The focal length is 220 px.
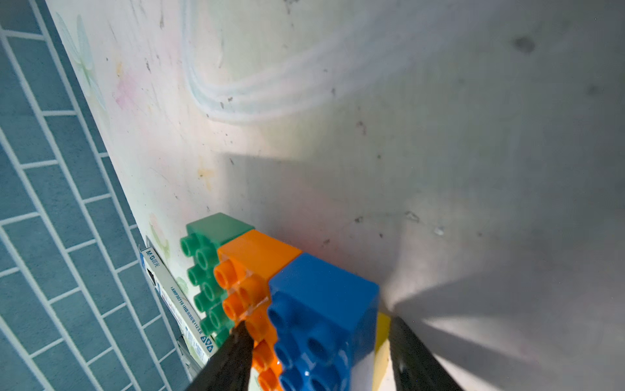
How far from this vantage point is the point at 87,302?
1.323 ft

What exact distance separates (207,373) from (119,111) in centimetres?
30.2

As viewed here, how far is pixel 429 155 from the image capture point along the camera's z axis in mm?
70

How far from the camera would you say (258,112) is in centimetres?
11.0

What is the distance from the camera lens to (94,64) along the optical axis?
25.4 cm

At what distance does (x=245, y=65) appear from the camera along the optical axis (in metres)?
0.106

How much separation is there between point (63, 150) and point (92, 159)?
0.035 m

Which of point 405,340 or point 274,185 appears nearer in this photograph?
point 405,340

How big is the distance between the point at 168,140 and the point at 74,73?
1.061 ft

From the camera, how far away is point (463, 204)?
68 mm

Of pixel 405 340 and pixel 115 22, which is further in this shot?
pixel 115 22

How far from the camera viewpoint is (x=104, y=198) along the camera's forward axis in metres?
0.402

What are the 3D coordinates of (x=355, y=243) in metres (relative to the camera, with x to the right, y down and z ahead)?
(0.018, 0.018, 0.099)

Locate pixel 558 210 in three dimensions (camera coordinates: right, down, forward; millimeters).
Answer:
(61, 2, 55)

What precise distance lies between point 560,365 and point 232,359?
10.2 centimetres

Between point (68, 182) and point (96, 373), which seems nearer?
point (68, 182)

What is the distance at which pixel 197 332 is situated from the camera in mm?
307
